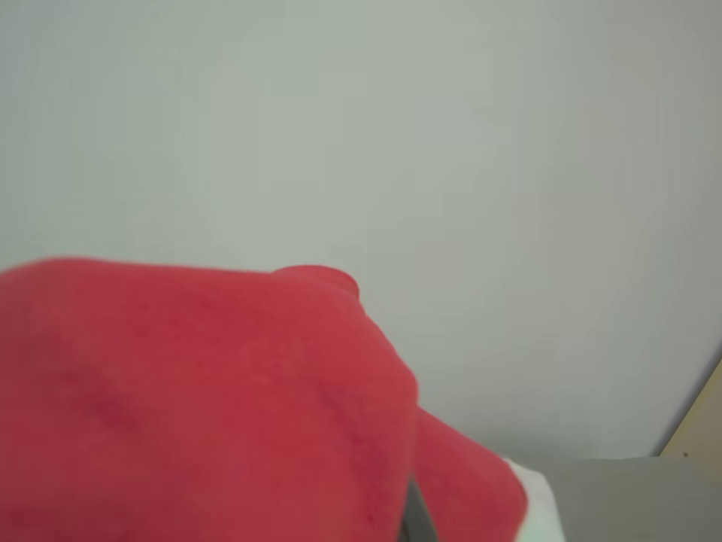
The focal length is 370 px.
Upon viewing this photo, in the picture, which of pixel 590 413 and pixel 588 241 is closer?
pixel 588 241

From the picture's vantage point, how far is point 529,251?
67.9 centimetres

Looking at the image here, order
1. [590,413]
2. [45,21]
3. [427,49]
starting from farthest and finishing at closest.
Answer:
[590,413] > [427,49] > [45,21]

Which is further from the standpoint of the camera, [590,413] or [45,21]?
[590,413]

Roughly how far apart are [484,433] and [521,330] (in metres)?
0.242

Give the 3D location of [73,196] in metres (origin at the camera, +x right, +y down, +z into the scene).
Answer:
(-0.370, -0.098, 0.439)

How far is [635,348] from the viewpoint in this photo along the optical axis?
2.739 feet

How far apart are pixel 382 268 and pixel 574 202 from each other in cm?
35.6

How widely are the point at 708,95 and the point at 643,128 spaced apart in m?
0.096

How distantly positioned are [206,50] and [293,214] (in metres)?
0.228

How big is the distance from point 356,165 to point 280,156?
10.8 centimetres

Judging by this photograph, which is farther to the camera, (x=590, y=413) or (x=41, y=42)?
(x=590, y=413)

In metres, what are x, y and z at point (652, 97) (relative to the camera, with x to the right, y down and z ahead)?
(0.469, -0.280, 0.648)

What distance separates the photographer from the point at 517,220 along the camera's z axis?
0.655 metres

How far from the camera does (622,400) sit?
0.885 metres

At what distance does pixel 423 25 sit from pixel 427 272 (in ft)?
1.144

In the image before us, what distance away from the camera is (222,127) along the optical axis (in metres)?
0.476

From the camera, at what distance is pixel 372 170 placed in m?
0.554

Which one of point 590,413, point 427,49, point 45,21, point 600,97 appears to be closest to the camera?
point 45,21

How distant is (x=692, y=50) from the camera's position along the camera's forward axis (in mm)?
623

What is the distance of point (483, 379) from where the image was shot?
740 mm

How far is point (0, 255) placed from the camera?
42.5cm

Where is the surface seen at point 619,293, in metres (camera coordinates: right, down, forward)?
(0.508, 0.045, 0.774)
